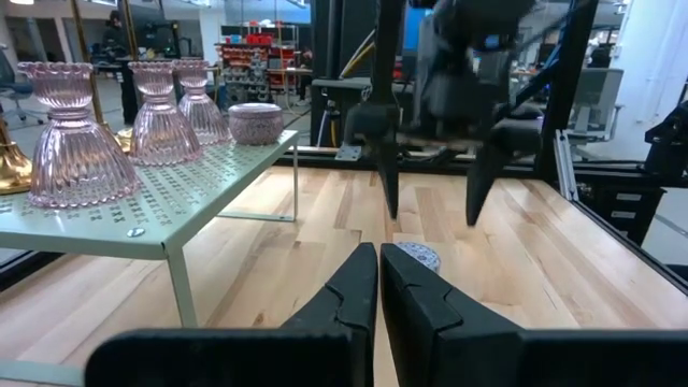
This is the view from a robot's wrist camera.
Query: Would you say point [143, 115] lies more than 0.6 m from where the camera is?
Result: no
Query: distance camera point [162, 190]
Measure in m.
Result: Roughly 0.265 m.
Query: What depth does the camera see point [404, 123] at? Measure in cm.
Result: The camera is 33.0 cm from point [404, 123].
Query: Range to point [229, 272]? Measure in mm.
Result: Point [229, 272] sits about 379 mm away.
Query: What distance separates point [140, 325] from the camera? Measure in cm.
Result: It's roughly 31.0 cm from the lens.
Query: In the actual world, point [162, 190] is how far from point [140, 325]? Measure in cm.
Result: About 13.6 cm apart.
